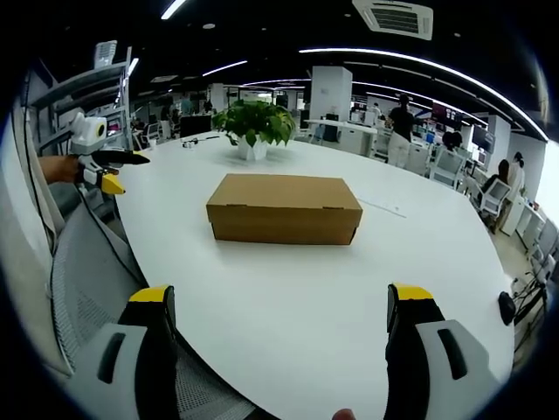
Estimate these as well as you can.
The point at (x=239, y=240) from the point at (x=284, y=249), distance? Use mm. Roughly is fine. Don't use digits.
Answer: ninety-five millimetres
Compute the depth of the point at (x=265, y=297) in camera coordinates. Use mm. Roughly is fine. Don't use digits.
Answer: two hundred sixty-six millimetres
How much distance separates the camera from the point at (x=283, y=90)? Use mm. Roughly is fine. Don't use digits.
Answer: five thousand four hundred fifty-eight millimetres
